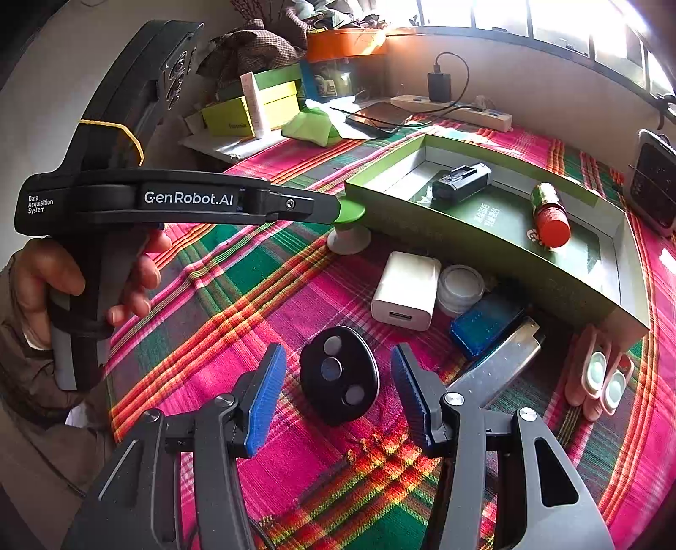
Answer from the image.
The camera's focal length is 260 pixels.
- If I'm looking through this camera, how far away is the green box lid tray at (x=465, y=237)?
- 0.141 m
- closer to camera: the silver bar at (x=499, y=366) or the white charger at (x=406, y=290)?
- the silver bar
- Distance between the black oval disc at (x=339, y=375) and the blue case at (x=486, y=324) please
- 0.081 m
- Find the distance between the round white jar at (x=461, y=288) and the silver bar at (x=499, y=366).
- 0.048 m
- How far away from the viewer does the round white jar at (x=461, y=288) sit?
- 0.132 m
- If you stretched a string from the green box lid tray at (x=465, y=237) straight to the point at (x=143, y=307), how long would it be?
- 0.190 m
